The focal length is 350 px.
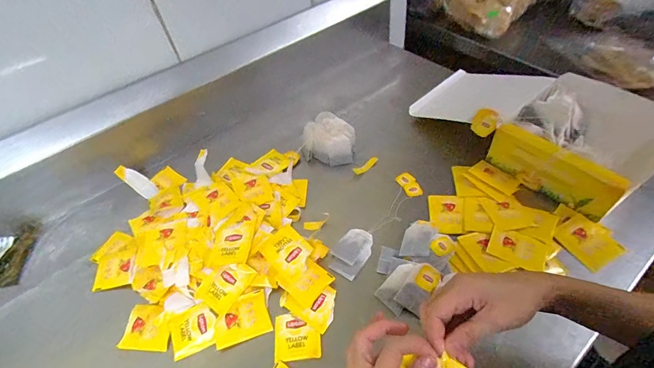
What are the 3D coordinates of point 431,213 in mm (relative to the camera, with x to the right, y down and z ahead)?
(163, 46, 541)

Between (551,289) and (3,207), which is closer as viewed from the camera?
(551,289)

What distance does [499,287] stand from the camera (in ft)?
0.971

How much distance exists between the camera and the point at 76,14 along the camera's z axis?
0.540 meters

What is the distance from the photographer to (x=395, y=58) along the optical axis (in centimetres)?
85.5

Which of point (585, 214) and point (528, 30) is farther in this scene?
point (528, 30)

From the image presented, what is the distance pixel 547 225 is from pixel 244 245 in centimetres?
43.7

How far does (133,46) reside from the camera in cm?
59.3

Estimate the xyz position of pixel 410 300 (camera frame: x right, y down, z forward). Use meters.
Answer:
(0.107, 0.149, 0.445)

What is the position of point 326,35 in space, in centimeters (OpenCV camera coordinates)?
(-0.1, -33.7, 78.9)

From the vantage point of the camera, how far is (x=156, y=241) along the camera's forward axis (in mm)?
519

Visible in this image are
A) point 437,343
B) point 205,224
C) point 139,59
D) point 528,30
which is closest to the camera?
point 437,343

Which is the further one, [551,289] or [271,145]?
[271,145]

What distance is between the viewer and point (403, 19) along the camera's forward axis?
3.323ft

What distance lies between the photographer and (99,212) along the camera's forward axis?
1.975ft

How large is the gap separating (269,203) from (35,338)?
1.199 ft

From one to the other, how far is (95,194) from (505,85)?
81.0cm

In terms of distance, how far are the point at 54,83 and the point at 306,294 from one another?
536 millimetres

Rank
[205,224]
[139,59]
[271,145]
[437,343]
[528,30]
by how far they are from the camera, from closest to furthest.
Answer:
1. [437,343]
2. [205,224]
3. [139,59]
4. [271,145]
5. [528,30]

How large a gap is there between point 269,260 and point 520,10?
1087mm

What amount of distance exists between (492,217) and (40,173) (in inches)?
28.75

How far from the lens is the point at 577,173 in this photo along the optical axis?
19.44 inches

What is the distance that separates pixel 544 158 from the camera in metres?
0.522
